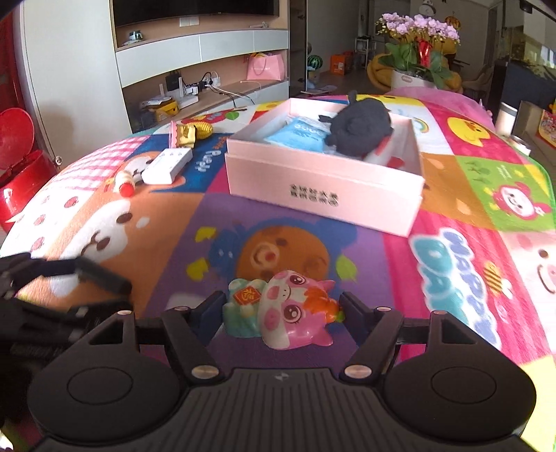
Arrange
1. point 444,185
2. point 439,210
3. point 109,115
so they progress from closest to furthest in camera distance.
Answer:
point 439,210
point 444,185
point 109,115

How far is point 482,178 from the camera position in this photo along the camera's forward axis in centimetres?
34.8

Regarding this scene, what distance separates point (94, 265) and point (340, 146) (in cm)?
31.1

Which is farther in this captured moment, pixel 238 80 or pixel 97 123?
pixel 238 80

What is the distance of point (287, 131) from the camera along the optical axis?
1.030 feet

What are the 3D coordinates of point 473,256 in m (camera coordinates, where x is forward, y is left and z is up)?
(0.231, -0.214, -0.024)

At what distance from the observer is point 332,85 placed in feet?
9.237

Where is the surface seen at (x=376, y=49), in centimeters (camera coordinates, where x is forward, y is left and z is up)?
(427.0, -203.2, 397.3)

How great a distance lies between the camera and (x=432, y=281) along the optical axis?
0.653 ft

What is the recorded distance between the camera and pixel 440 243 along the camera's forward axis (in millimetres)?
234

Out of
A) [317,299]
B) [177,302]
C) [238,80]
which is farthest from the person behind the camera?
[238,80]

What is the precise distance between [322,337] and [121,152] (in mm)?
481

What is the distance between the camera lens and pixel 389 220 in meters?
0.234

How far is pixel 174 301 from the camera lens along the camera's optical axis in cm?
19.0

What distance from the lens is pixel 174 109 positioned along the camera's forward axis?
1354 mm

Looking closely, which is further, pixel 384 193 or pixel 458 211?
pixel 458 211

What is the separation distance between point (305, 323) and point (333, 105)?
34.8 cm

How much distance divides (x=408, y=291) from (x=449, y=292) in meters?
0.043

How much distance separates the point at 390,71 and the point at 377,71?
0.390 feet

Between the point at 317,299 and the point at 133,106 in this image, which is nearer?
the point at 317,299

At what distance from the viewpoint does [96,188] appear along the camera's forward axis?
327 millimetres

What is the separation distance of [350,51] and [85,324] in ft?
17.854

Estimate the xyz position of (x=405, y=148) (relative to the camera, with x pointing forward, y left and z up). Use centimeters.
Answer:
(32.7, -17.7, 12.2)
